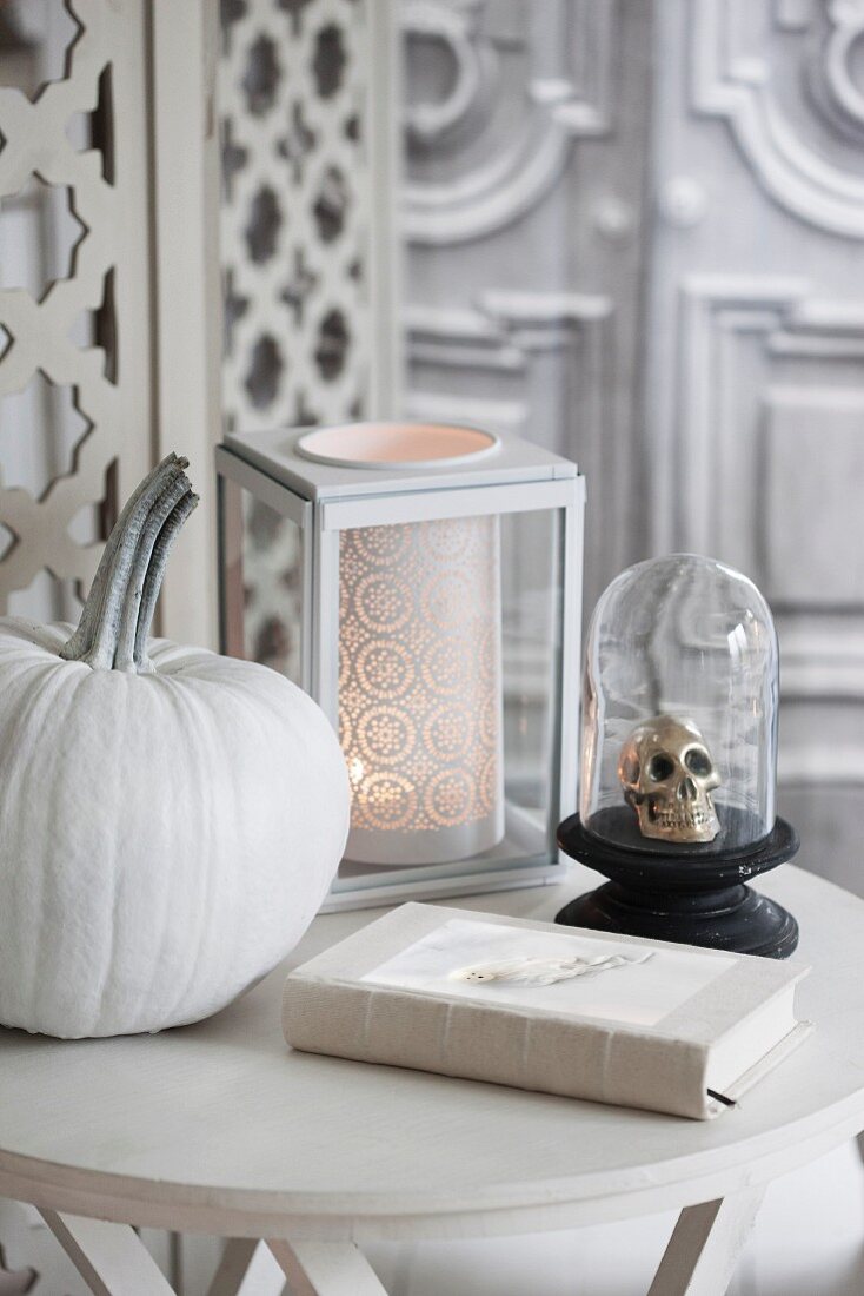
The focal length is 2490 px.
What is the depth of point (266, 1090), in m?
1.10
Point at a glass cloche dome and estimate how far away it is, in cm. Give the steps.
Position in the image: (679, 712)
Edges: (676, 854), (684, 554)
Apparent size = √((684 - 676)² + (854 - 554)²) = 300 px
Physical size ≈ 15.6 cm
Distance = focal length × physical size / apparent size = 2490 × 15.6 / 300 = 129.5 cm
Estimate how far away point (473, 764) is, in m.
1.35
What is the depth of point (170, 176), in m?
1.40
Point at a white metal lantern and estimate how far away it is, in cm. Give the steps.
Position in the image: (418, 636)
Edges: (349, 427), (500, 885)
Apparent size = √((500 - 349)² + (885 - 427)²) = 482 px
Physical size ≈ 25.8 cm
Distance = focal length × physical size / apparent size = 2490 × 25.8 / 482 = 133.3 cm
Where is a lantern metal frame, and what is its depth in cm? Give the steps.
Position in the image: (320, 603)
Edges: (305, 428), (523, 883)
Apparent size = √((523 - 305)² + (883 - 428)²) = 505 px
Physical size ≈ 26.2 cm
Distance = focal length × physical size / apparent size = 2490 × 26.2 / 505 = 129.2 cm
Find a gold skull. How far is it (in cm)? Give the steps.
Position in the image: (670, 780)
Edges: (652, 720), (689, 840)
Apparent size = √((689 - 652)² + (840 - 720)²) = 126 px
Physical size ≈ 6.3 cm
Distance = focal length × physical size / apparent size = 2490 × 6.3 / 126 = 124.5 cm
